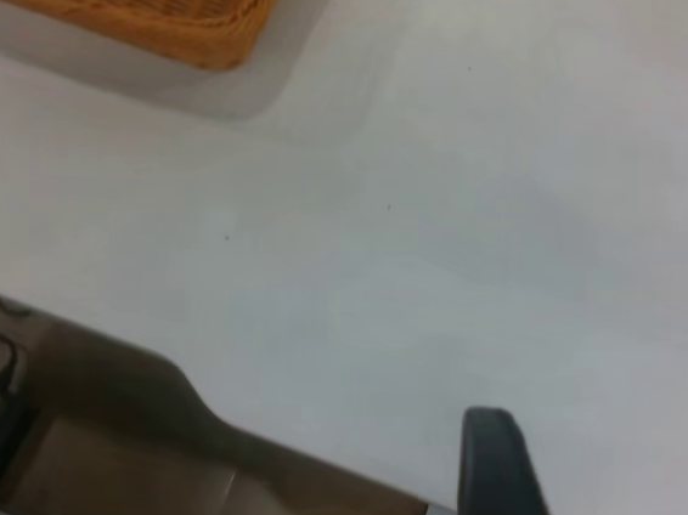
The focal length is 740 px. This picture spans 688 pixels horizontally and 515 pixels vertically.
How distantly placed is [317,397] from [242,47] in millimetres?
224

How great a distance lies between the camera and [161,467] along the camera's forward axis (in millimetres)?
1191

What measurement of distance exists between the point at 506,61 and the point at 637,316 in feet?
0.653

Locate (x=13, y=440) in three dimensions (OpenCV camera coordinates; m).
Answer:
(-0.531, 0.295, 1.186)

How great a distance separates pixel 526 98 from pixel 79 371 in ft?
3.170

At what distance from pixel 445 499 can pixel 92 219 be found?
28.1cm

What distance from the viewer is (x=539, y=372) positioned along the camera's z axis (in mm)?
457

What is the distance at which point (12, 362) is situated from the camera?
1243mm

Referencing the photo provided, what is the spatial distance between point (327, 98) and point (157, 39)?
121 mm

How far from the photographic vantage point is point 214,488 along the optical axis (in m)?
1.181

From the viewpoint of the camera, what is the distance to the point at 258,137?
50.4 cm

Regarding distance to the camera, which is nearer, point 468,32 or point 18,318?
point 468,32

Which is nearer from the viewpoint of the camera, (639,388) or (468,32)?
(639,388)

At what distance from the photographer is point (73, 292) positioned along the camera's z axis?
46.3 cm

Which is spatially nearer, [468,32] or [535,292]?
[535,292]

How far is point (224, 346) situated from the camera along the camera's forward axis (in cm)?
45.5

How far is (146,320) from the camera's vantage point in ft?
1.505

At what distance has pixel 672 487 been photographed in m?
0.437

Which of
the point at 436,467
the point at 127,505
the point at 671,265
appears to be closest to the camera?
the point at 436,467

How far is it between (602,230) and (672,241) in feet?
0.150

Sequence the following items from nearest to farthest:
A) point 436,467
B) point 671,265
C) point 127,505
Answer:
point 436,467 < point 671,265 < point 127,505

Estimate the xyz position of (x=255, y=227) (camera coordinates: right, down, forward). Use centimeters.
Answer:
(-5.8, -1.9, 48.2)

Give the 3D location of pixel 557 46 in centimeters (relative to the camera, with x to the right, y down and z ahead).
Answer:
(15.2, -15.0, 53.7)
